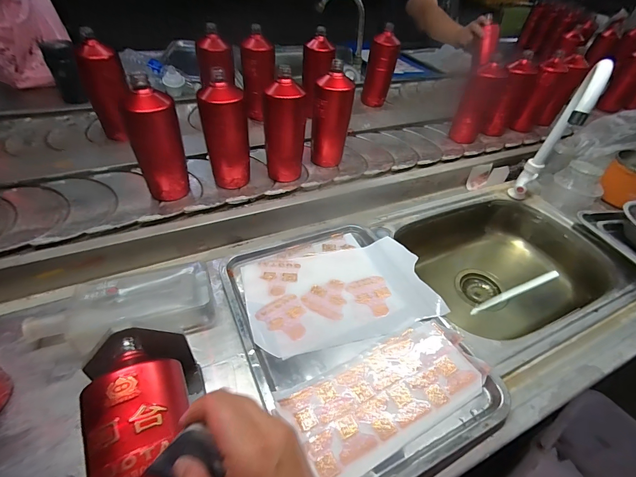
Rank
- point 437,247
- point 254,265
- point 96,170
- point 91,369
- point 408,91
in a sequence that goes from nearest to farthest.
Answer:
point 91,369, point 254,265, point 96,170, point 437,247, point 408,91

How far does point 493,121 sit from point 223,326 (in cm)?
90.3

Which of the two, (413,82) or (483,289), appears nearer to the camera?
(483,289)

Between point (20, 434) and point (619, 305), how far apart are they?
2.818ft

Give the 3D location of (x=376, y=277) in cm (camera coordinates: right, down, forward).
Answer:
(9.8, 6.6, 54.9)

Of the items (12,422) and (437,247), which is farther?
(437,247)

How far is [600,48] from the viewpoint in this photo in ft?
4.287

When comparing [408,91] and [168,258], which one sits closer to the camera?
[168,258]

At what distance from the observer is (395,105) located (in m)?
1.057

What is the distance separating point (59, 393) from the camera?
1.263ft

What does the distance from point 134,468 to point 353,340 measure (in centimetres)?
29.9

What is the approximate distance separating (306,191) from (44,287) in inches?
18.60

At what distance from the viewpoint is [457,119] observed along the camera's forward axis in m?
0.903

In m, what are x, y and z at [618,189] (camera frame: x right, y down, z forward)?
(0.686, -0.112, 0.746)

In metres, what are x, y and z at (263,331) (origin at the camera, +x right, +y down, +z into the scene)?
(-0.078, 0.132, 0.462)

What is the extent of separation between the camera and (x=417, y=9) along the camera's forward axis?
1.399 metres

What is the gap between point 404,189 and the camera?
748mm

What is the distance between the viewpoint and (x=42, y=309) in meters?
0.465

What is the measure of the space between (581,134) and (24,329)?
46.13 inches

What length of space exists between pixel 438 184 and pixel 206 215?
0.541 meters

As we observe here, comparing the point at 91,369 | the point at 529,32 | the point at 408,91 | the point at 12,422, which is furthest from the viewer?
the point at 529,32

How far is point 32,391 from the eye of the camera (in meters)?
0.390

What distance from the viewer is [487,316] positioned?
0.700 m
